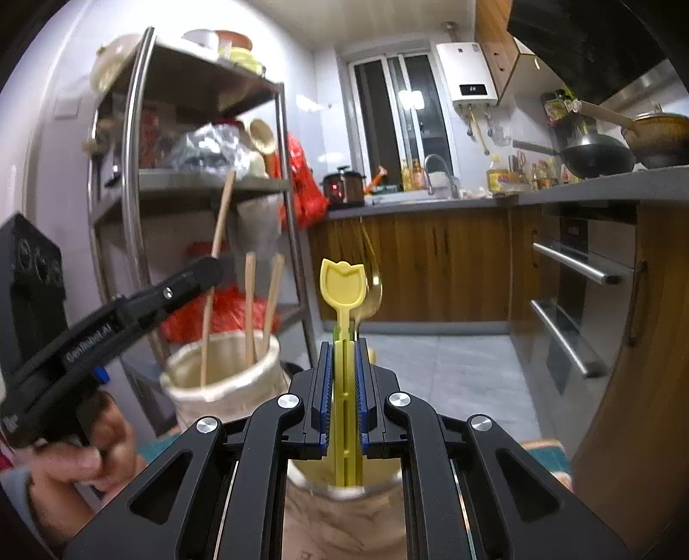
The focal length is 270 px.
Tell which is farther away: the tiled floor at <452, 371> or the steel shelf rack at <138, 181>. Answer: the tiled floor
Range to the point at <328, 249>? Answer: 64.2 in
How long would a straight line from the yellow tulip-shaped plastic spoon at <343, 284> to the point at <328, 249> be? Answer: 59.5 in
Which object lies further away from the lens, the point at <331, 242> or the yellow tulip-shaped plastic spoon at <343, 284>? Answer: the point at <331, 242>
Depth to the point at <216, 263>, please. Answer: 5.9 in
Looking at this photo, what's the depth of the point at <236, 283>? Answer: 34.1 in
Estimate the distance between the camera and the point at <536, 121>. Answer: 45.4 in
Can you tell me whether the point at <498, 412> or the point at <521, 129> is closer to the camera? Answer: the point at <498, 412>
